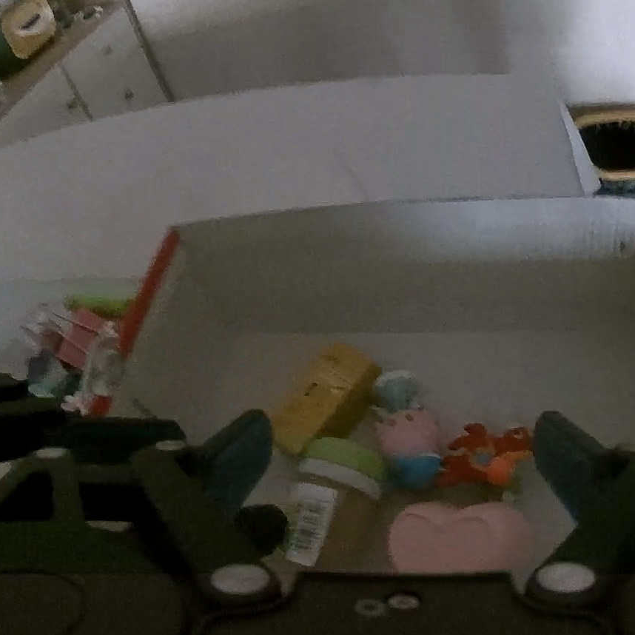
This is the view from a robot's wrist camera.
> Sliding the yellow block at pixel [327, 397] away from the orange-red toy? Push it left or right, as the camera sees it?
left
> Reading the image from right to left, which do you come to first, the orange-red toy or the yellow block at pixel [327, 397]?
the orange-red toy
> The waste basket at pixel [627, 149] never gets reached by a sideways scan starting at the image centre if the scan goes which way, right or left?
left
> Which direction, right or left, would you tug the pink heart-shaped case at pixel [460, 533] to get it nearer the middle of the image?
left
